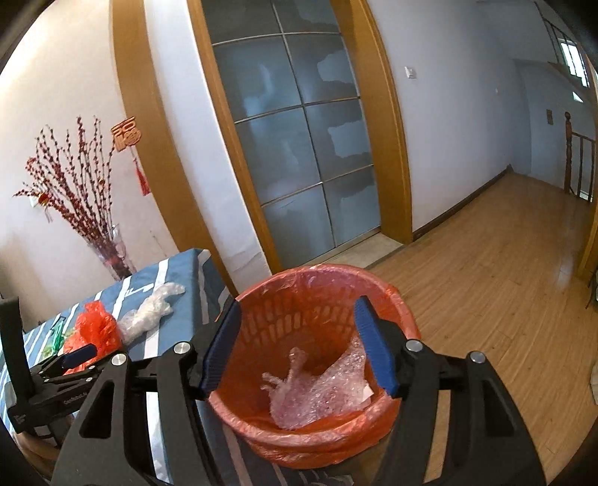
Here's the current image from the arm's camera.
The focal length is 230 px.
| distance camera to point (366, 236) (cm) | 177 |
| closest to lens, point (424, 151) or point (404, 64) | point (404, 64) |
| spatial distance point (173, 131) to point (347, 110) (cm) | 109 |
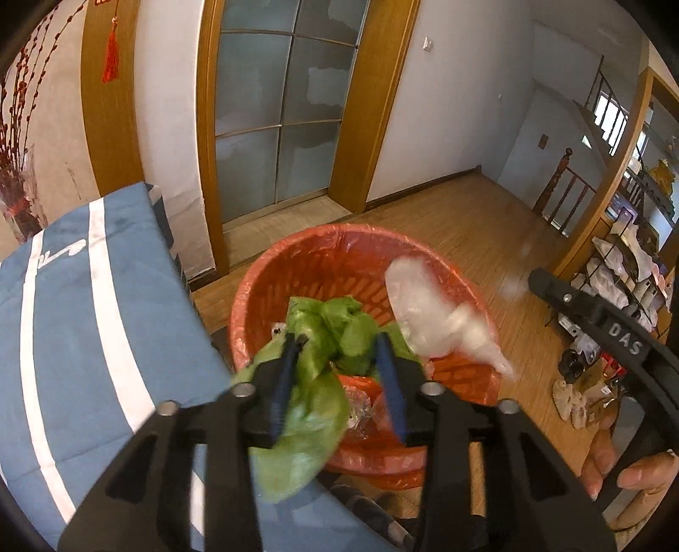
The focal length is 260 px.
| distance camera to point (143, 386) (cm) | 14 |
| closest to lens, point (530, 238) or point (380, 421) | point (380, 421) |
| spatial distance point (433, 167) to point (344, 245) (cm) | 219 |
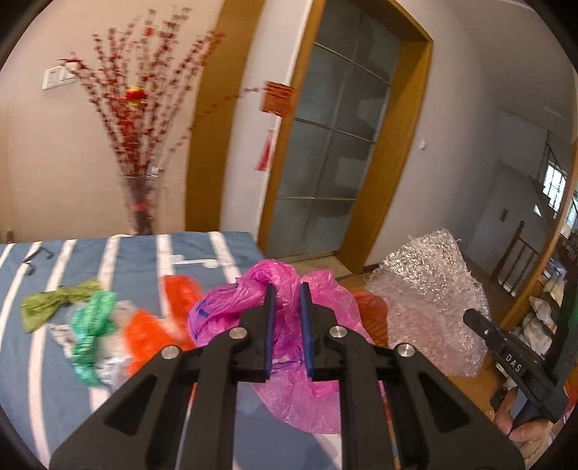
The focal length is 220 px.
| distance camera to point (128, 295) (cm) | 30 |
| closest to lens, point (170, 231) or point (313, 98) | point (170, 231) |
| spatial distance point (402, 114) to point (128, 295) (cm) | 176 |
